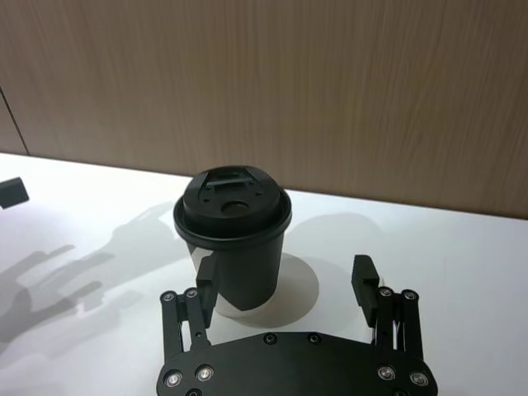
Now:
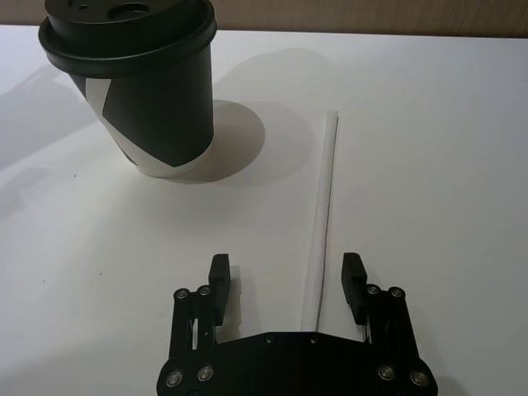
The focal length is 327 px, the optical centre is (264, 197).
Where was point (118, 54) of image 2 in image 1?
[223, 236]
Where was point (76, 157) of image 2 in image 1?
[165, 287]
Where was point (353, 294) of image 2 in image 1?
on the gripper
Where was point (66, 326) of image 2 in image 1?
out of view
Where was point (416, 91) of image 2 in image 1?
[457, 265]
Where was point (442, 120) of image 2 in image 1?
[482, 299]
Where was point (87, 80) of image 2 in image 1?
[197, 248]
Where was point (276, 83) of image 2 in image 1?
[332, 243]
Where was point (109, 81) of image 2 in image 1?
[212, 251]
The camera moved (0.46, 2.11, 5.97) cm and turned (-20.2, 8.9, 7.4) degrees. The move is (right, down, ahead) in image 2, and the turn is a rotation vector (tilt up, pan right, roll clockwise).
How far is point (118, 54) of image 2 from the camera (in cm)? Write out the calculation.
Same point in image 1: (223, 236)
Lens distortion: small
With the camera's turn undone = (223, 236) rotated by (20.2, -8.9, -7.4) degrees = (166, 127)
Disparity in y = 127 - 54 = 73 px
Pixels from centre = 127 - 197 = -70 px
Depth = (focal length * move down - pixels from centre * move ahead) / disparity = (327 * 2.11 - (-70) * 5.97) / 73 = (689.97 - (-417.9)) / 73 = 1107.87 / 73 = 15.2 cm
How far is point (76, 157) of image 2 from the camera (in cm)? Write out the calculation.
Same point in image 1: (165, 287)
Lens distortion: small
With the camera's turn undone = (165, 287) rotated by (20.2, -8.9, -7.4) degrees = (117, 187)
Disparity in x = 117 - 76 = 41 px
Pixels from centre = 117 - 264 = -147 px
Depth = (focal length * move right - pixels from centre * move ahead) / disparity = (327 * 0.46 - (-147) * 5.97) / 41 = (150.42 - (-877.59)) / 41 = 1028.01 / 41 = 25.1 cm
